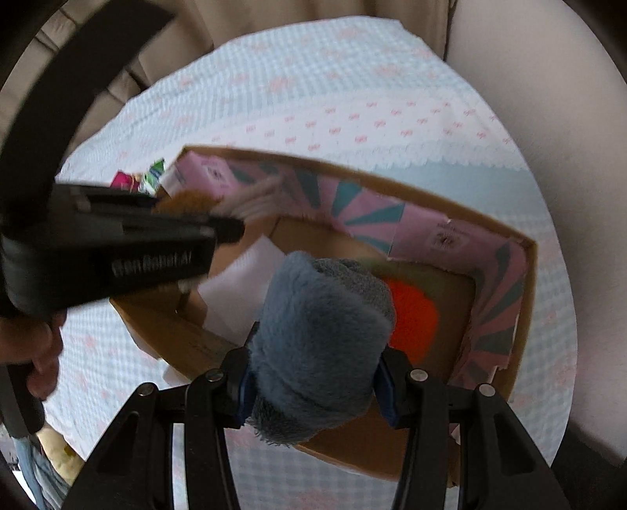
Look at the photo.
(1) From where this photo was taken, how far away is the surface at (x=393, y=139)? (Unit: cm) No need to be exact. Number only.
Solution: 25
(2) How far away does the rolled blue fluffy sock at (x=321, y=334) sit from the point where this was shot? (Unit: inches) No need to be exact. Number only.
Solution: 3
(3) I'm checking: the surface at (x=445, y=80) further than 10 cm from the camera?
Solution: yes
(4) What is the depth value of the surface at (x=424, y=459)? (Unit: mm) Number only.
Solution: 41
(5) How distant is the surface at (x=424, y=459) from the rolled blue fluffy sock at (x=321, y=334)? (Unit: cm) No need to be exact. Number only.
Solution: 6
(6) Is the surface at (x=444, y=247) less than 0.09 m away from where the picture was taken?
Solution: no
